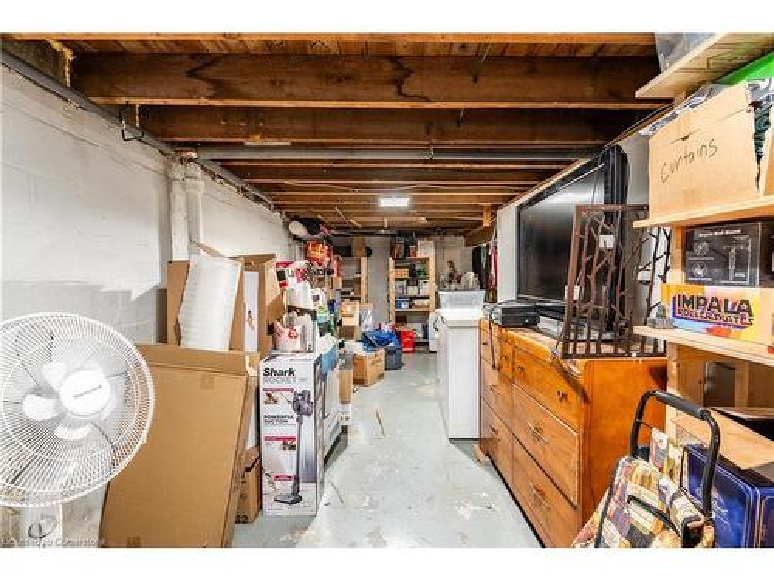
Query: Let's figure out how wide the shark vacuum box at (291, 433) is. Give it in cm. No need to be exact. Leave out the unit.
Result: 29
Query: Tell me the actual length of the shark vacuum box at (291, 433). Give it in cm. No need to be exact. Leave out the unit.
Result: 75
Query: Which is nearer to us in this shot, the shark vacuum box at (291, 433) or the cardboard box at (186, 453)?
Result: cardboard box
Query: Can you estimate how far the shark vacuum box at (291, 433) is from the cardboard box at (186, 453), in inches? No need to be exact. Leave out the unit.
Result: 21
